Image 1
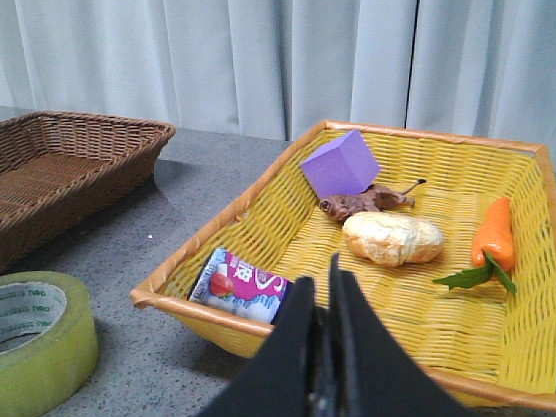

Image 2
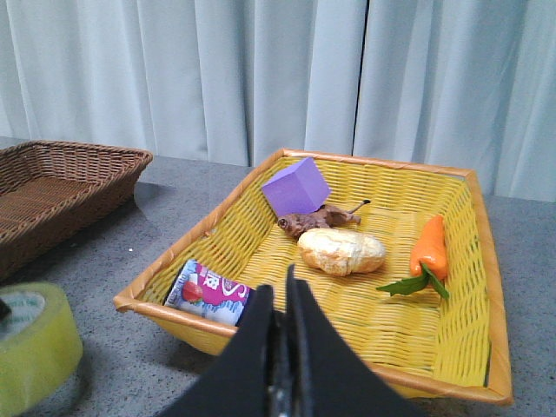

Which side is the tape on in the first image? Left
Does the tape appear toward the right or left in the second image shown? Left
